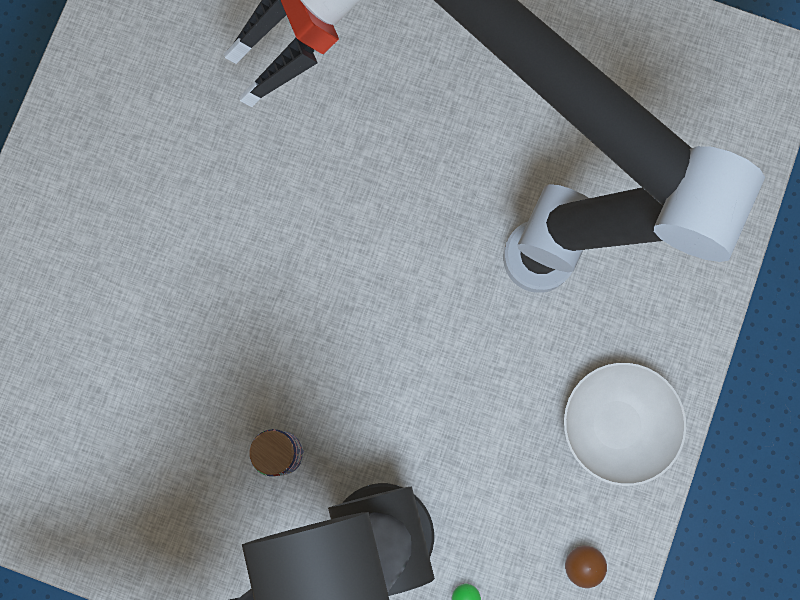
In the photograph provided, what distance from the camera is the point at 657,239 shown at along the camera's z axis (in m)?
1.111

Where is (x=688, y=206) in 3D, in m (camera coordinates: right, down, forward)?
(0.270, -0.087, 0.999)

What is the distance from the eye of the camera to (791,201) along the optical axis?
2319 mm

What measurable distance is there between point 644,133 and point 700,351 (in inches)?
22.50

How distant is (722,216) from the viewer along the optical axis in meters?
0.991

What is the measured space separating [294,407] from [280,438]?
145 mm

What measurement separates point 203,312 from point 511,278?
0.445 metres

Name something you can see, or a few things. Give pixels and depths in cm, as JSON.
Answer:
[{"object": "jar", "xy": [276, 453], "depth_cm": 136.9}, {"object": "bowl", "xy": [625, 424], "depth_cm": 150.9}]

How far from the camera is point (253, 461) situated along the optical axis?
1.367 m

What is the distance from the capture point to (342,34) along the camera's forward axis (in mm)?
1597

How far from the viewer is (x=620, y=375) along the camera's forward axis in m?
1.496

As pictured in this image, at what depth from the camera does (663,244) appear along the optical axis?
5.092ft

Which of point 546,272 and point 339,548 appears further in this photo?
point 546,272

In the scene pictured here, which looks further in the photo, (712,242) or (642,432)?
(642,432)

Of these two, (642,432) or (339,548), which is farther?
(642,432)

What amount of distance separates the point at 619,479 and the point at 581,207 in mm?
429

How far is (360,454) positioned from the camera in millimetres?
1505

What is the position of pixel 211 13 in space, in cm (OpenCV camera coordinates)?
(-28.3, -43.0, 160.1)
